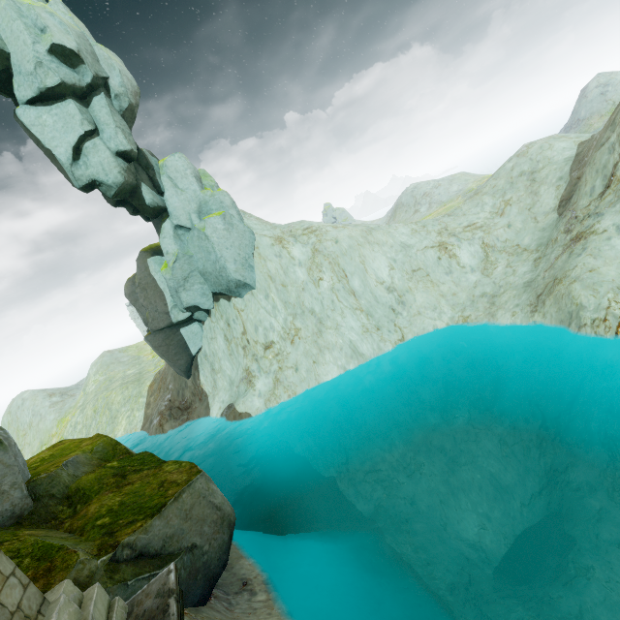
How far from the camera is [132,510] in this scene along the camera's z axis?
8.41 metres

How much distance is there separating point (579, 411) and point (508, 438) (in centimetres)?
372

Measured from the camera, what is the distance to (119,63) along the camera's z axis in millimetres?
20375

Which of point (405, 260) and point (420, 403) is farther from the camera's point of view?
point (405, 260)

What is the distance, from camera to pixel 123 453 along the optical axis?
12.2 metres

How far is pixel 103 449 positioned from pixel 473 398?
18.7 metres

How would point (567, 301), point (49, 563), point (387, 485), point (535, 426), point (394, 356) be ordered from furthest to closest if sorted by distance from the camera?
point (394, 356), point (387, 485), point (535, 426), point (567, 301), point (49, 563)

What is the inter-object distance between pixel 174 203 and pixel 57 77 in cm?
864

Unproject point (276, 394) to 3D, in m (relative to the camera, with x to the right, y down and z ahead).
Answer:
(-2.40, 6.08, 22.23)

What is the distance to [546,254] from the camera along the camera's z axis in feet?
56.2

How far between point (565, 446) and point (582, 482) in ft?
4.94

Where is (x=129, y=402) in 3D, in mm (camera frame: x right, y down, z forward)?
(-20599, 10548, 35344)

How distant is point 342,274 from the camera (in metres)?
23.2

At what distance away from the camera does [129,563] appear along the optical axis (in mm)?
7176

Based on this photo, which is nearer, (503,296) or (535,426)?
(535,426)

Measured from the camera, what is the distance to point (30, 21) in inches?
658

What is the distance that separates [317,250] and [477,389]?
566 inches

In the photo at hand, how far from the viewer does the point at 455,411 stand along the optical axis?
60.7ft

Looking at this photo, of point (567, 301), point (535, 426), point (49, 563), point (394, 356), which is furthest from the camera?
point (394, 356)

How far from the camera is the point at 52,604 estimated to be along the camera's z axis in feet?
13.8

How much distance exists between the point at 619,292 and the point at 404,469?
13.5m

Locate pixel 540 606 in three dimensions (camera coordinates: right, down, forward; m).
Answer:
(7.98, 10.30, 10.76)

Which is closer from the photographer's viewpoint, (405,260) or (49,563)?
(49,563)
